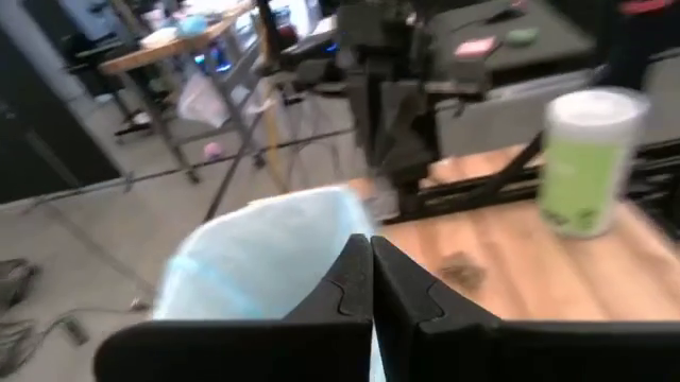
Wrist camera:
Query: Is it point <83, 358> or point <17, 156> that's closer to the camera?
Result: point <83, 358>
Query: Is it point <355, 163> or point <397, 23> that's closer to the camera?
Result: point <397, 23>
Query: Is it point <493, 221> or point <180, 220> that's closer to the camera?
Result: point <493, 221>
